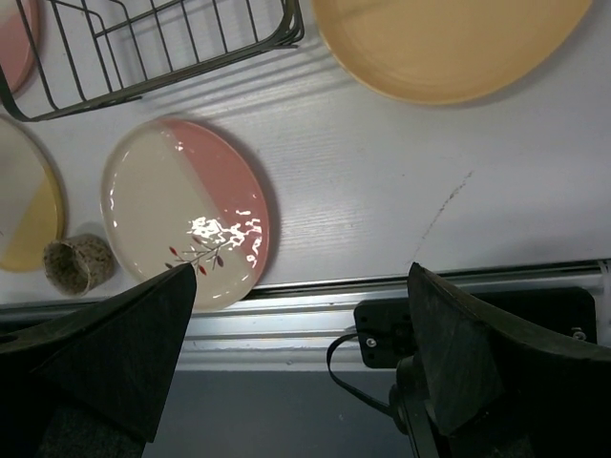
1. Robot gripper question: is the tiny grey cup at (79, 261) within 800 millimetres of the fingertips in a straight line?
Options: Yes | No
Yes
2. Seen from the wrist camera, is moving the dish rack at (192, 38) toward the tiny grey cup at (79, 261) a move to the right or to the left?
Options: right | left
left
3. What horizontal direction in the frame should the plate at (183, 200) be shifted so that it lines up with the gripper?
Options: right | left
right
